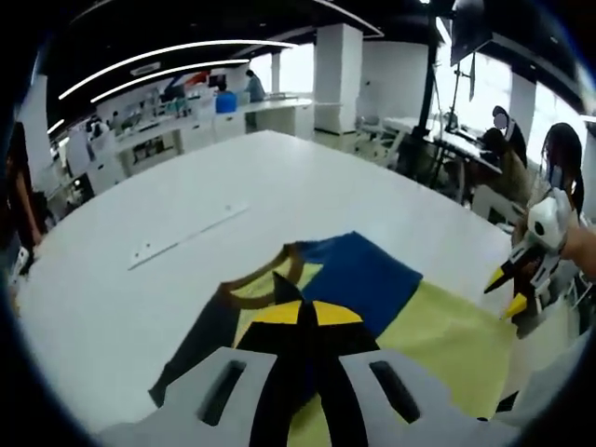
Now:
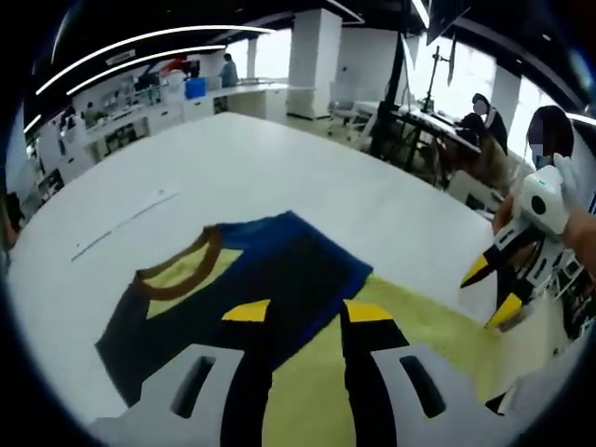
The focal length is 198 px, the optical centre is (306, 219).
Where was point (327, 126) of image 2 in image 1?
[354, 141]
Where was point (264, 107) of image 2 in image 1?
[293, 123]
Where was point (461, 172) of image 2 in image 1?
[484, 187]
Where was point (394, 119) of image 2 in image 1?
[426, 143]
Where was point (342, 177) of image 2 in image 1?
[388, 200]
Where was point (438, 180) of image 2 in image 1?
[462, 194]
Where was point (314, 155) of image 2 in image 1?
[361, 178]
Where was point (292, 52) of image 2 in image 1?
[316, 67]
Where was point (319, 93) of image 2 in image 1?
[345, 109]
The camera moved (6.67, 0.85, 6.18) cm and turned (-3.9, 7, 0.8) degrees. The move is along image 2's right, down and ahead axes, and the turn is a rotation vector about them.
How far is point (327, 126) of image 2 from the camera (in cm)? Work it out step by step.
In image 1: (354, 141)
Lens distortion: too large to triangulate
Depth ≈ 343.5 cm
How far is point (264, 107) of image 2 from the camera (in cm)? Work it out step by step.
In image 1: (293, 123)
Lens distortion: too large to triangulate
Depth ≈ 241.8 cm
